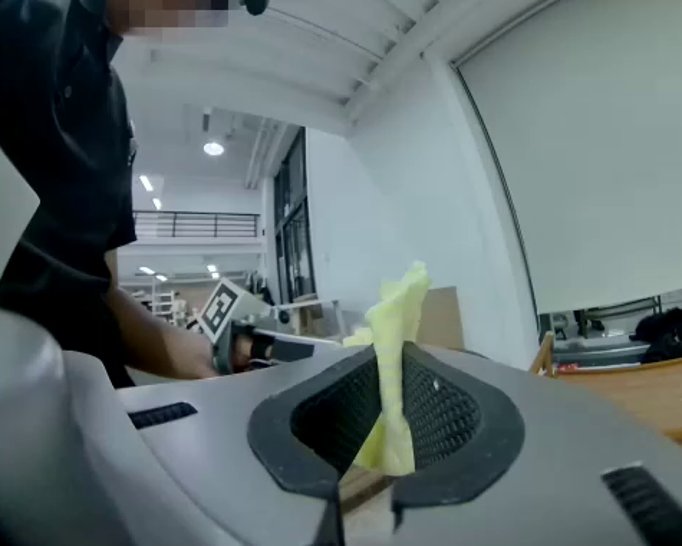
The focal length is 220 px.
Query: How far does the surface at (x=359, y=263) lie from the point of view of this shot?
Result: It's 6.7 feet away.
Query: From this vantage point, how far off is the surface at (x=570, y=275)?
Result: About 2.3 feet.
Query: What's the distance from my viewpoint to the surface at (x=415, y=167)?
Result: 4.3 feet from the camera.
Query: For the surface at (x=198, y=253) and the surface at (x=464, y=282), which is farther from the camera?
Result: The farther one is the surface at (x=198, y=253).
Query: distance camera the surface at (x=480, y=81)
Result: The depth is 3.0 feet.
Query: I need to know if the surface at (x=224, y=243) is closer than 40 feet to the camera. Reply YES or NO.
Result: YES.
